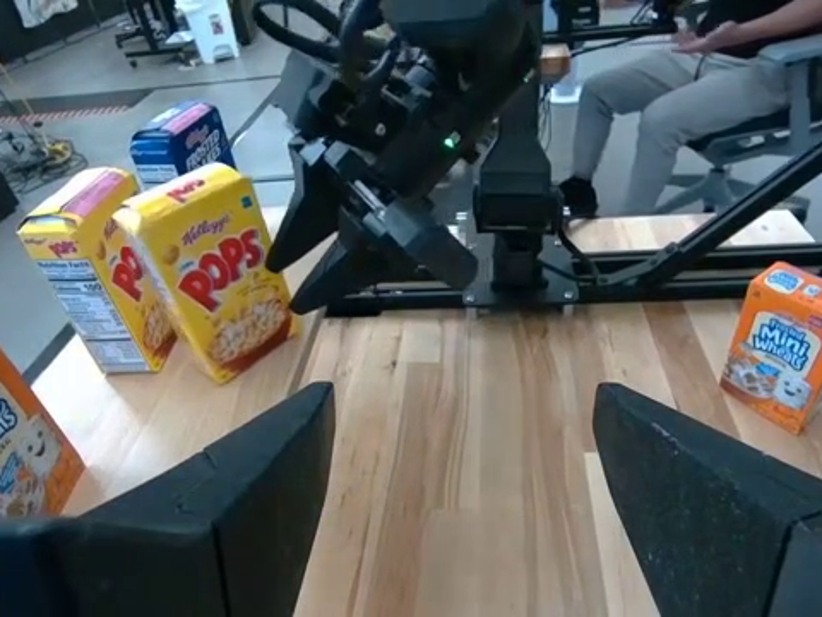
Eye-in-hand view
Would a straight-line move of 20 cm from the gripper's fingertips be enough to reach the blue cereal box near (180, 143)? Write 1 for yes and 0 for no. Answer: 0
Is the gripper on the left-hand side of the yellow cereal box near (190, 221)? Write 1 for yes and 0 for no. Answer: 0
From the camera's view, to reach the yellow cereal box near (190, 221), which way must the orange box near (804, 319) travel horizontally? Answer: left
On screen, relative to the orange box near (804, 319), is the blue cereal box near (180, 143) up or down? Answer: up
Given the yellow cereal box near (190, 221), is the orange box near (804, 319) down or up from it in the picture? Answer: down
Does the gripper undershoot the yellow cereal box near (190, 221) with its fingertips when it advances 30 cm in its pointing direction? Write 1 for yes and 0 for no. Answer: 0
